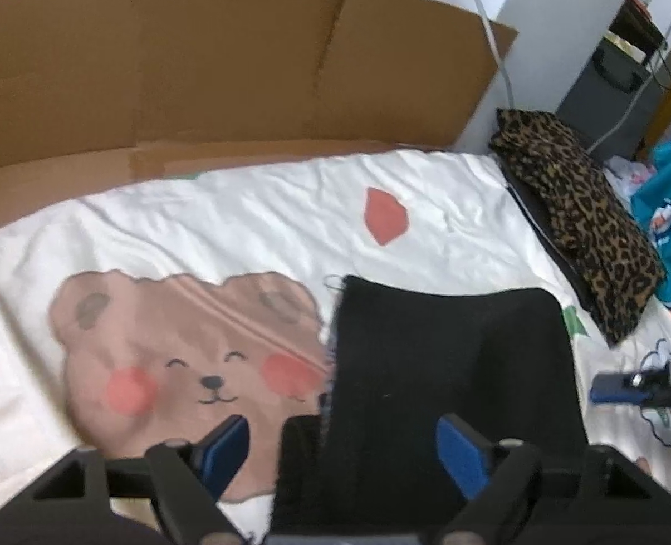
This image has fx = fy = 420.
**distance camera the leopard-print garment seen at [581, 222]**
43.6 centimeters

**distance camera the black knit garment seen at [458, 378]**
30.7 centimeters

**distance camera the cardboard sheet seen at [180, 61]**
39.1 centimeters

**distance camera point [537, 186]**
49.2 centimeters

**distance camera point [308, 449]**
24.7 centimeters

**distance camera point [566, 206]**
44.9 centimeters

